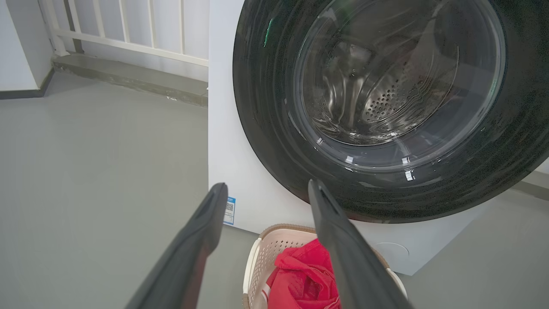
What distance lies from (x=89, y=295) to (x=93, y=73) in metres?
1.26

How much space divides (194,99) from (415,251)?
1.17 meters

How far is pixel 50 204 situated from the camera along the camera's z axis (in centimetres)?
51.8

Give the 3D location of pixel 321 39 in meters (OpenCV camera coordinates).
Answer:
(0.068, -0.163, 0.301)

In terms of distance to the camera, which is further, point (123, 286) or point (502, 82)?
point (123, 286)

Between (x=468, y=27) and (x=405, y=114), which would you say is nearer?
(x=468, y=27)

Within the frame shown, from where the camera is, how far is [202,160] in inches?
30.39

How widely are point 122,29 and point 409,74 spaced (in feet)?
4.52

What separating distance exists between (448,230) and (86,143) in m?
1.12

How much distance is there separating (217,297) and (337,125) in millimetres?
423

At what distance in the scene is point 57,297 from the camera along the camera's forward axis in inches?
14.28

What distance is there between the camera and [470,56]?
0.895 feet

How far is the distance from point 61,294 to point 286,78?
58.5 cm

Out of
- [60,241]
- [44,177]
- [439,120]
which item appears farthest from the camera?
[44,177]

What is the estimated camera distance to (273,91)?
0.33 m

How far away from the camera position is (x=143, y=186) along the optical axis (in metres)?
0.63

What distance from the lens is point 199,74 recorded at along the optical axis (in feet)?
3.92

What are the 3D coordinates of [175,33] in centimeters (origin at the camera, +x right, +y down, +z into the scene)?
(-50.4, -59.4, 102.5)

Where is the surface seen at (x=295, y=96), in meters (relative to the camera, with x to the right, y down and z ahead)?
(0.034, -0.091, 0.347)

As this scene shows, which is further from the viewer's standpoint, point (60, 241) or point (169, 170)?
point (169, 170)

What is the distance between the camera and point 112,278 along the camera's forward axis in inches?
16.18

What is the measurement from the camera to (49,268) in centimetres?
39.9

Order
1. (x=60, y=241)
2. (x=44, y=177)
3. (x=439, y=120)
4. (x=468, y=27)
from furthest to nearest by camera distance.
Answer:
1. (x=44, y=177)
2. (x=60, y=241)
3. (x=439, y=120)
4. (x=468, y=27)
